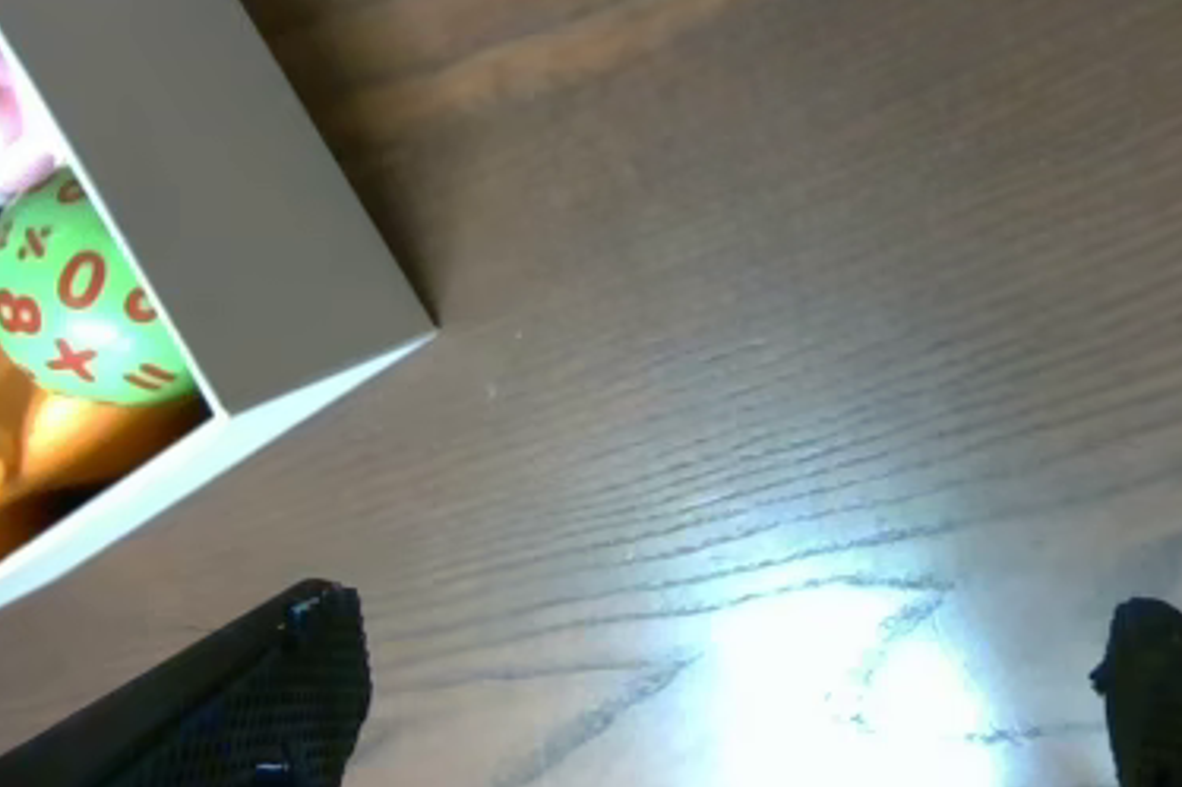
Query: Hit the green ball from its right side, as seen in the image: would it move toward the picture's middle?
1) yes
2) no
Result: 2)
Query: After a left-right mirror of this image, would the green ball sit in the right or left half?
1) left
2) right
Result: 2)
